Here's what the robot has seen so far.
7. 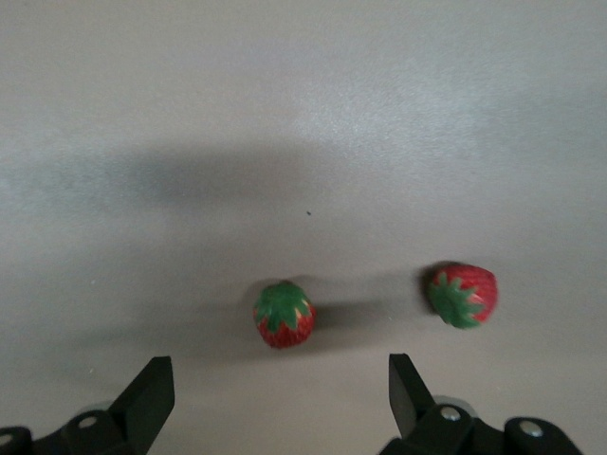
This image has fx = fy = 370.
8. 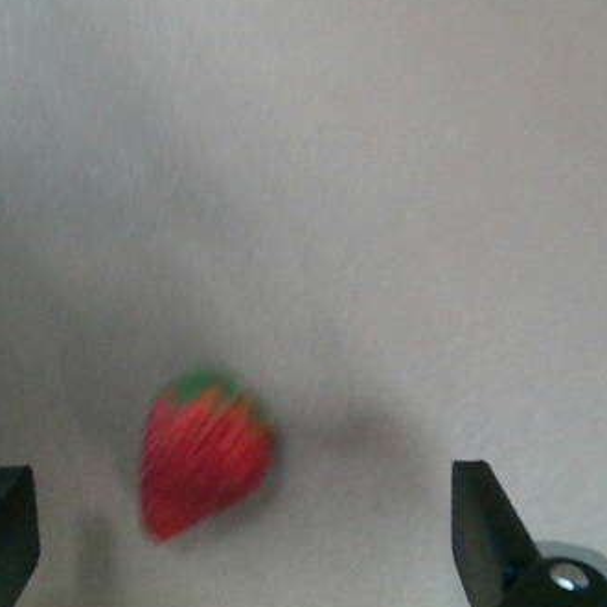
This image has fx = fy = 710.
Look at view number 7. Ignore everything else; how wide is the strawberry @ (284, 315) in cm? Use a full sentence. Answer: From the image, the width of the strawberry @ (284, 315) is estimated at 2.8 cm.
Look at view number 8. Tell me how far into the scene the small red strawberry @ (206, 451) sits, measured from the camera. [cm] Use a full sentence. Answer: Judging by eye, the small red strawberry @ (206, 451) is 17.5 cm from the camera.
